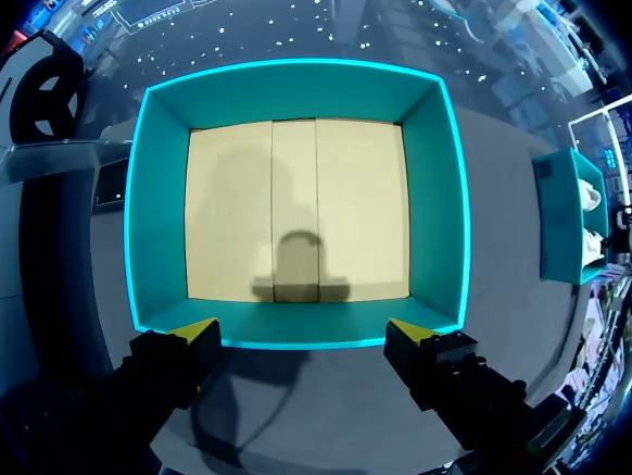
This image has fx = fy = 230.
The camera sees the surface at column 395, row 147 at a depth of 33 centimetres.
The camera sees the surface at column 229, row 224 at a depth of 33 centimetres.
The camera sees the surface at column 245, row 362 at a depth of 33 centimetres.
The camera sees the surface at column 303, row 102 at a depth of 28 centimetres.
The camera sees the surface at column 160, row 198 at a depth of 25 centimetres.
